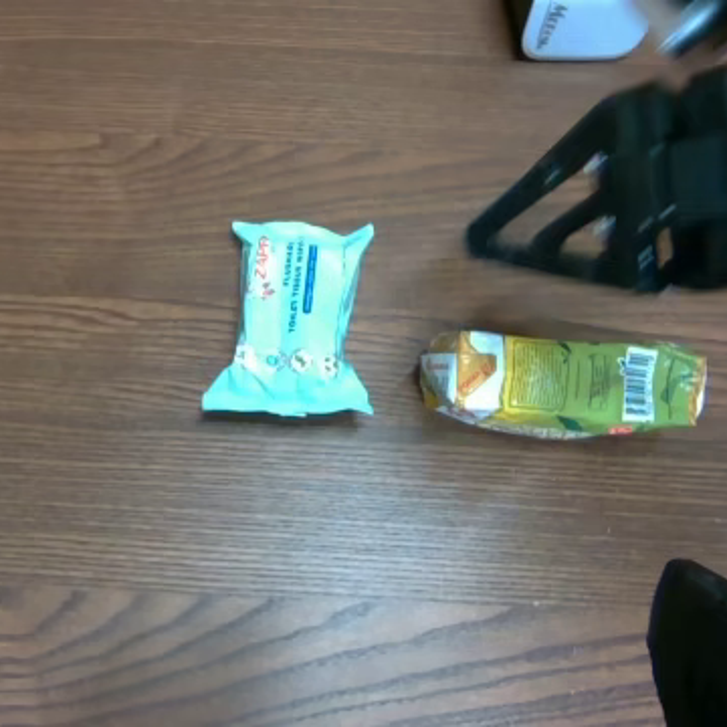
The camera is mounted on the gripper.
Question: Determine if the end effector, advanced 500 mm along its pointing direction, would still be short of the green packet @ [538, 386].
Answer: No.

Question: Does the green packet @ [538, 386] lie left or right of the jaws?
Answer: Right.

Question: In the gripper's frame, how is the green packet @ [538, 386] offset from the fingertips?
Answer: Right 117 mm, down 76 mm, forward 208 mm.

